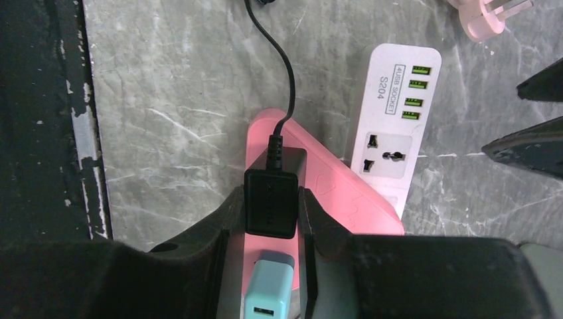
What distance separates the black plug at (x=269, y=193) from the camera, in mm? 134 mm
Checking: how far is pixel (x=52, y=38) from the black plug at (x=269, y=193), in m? 0.147 m
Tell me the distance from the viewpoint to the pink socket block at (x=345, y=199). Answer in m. 0.195 m
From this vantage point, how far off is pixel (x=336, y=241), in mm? 79 mm
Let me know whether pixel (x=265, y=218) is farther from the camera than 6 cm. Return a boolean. True
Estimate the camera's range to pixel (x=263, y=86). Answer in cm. 20.6 cm
